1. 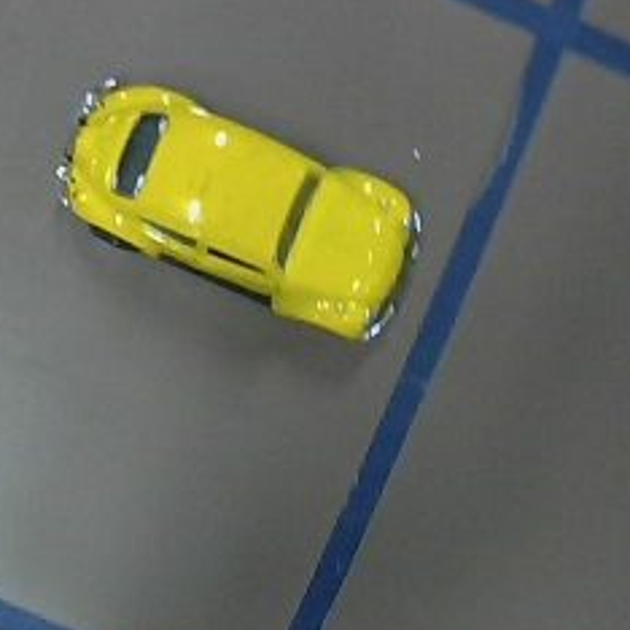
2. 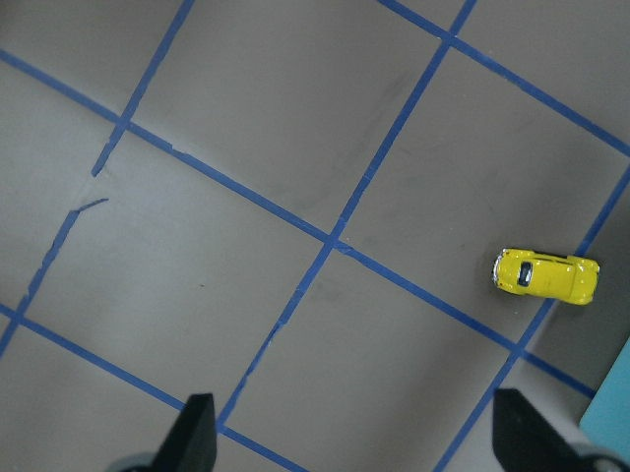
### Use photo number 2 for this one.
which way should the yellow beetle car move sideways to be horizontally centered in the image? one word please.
Left.

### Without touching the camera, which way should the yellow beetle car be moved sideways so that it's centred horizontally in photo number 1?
Right.

